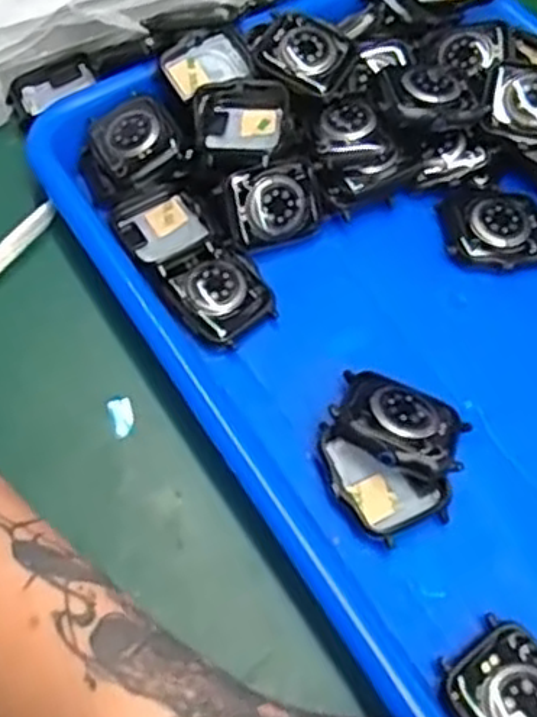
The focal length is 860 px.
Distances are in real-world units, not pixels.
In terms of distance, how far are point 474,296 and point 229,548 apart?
0.15 metres

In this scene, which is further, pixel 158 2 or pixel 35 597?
pixel 158 2

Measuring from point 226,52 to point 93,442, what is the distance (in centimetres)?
18.7

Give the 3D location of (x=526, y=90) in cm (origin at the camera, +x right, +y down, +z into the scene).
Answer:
(11.1, -11.6, 37.2)

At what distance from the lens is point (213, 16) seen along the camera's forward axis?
14.82 inches

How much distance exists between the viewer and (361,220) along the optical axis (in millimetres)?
375

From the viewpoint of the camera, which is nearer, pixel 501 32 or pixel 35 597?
pixel 35 597

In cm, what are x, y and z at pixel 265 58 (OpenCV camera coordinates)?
(-0.1, -13.4, 37.5)

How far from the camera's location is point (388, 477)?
331 mm

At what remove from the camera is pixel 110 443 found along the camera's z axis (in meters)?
0.34

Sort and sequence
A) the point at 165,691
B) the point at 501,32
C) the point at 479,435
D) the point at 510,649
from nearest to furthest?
the point at 165,691 < the point at 510,649 < the point at 479,435 < the point at 501,32

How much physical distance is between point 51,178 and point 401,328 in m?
0.16

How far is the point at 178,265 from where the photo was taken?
13.90 inches

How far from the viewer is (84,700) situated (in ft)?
0.72

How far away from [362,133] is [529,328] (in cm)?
10.6

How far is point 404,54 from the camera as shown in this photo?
0.39m

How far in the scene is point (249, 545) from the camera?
0.32 m

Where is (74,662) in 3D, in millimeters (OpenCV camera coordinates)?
(-49, 75, 224)

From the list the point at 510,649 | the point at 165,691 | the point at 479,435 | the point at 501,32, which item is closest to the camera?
the point at 165,691

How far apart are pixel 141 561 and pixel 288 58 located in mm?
218

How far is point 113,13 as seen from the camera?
0.39 meters

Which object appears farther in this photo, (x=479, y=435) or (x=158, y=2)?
(x=158, y=2)

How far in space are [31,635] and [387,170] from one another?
0.24 m
